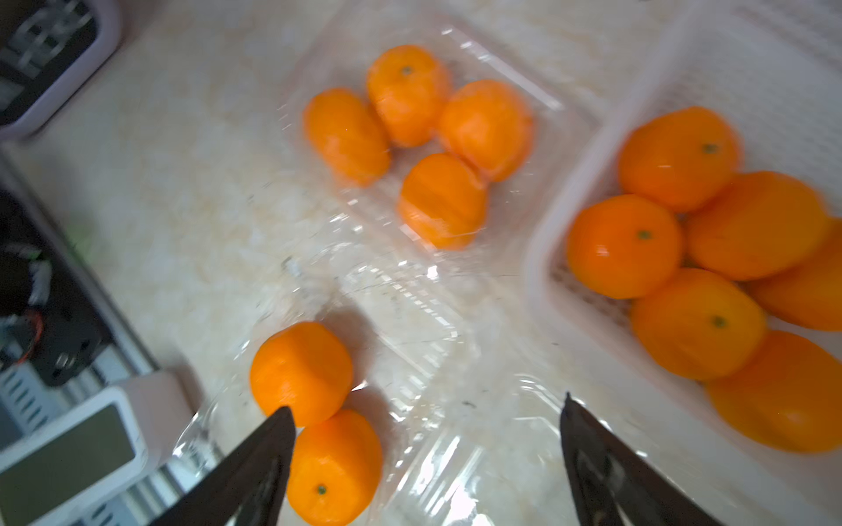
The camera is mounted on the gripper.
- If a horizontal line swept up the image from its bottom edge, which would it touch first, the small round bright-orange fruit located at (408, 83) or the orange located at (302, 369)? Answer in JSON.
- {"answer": "the orange"}
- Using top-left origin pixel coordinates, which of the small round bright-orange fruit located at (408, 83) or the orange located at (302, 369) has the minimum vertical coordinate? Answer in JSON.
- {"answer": "the small round bright-orange fruit"}
